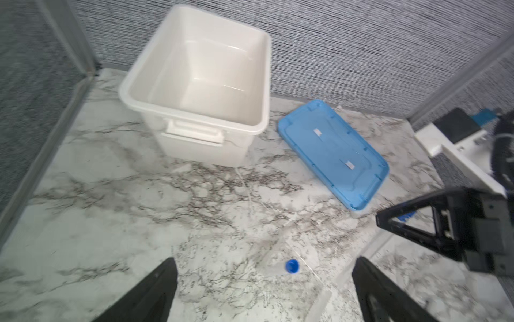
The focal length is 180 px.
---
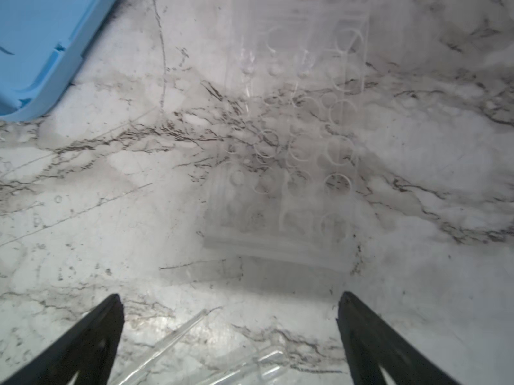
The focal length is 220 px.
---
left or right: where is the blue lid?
Left.
